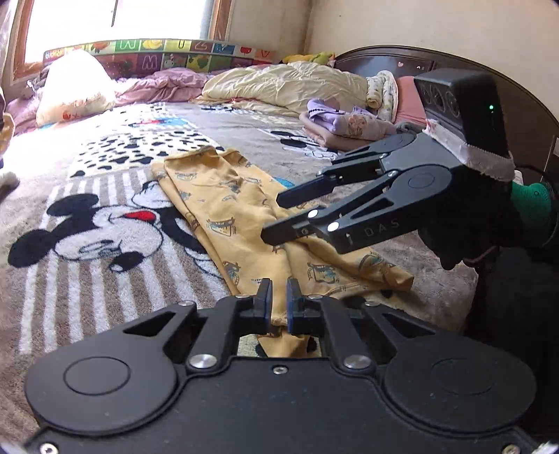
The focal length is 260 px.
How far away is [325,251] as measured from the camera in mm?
244

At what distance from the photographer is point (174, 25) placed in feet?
4.339

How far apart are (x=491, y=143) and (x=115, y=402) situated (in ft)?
0.639

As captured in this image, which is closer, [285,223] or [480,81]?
[480,81]

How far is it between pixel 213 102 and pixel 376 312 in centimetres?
130.5

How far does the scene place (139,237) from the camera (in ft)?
0.743

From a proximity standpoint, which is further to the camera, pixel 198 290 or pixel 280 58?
pixel 280 58

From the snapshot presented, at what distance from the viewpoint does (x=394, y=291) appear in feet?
0.760

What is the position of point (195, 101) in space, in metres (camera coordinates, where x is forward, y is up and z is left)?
(1.172, 0.629, 0.435)

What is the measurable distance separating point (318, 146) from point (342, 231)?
553mm

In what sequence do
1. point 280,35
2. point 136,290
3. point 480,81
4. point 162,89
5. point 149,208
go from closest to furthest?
point 480,81
point 136,290
point 149,208
point 162,89
point 280,35

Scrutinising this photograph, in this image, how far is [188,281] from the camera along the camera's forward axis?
193 mm

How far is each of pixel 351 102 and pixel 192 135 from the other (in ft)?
2.788

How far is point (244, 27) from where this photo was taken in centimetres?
152.5

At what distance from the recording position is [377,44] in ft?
4.377

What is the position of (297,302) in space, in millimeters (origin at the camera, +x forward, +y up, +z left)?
(109, -33, -7)

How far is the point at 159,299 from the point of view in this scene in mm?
173

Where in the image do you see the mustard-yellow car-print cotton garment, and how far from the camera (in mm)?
[223,206], 275 mm
